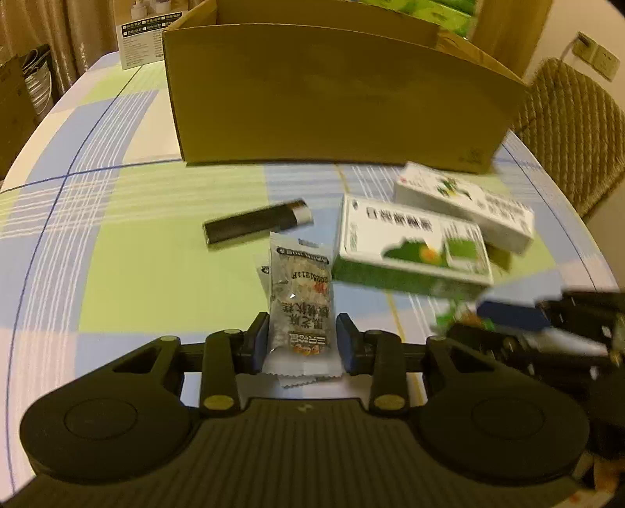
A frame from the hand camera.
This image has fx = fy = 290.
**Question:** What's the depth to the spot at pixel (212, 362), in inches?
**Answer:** 3.1 inches.

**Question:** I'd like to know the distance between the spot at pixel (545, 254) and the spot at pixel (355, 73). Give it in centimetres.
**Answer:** 26.7 centimetres.

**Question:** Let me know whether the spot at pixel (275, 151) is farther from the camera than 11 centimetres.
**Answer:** Yes.

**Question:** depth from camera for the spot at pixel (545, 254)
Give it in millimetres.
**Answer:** 236 millimetres.

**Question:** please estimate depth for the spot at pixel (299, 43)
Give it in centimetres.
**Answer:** 16.4 centimetres.

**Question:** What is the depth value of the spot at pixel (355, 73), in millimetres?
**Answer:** 187 millimetres.

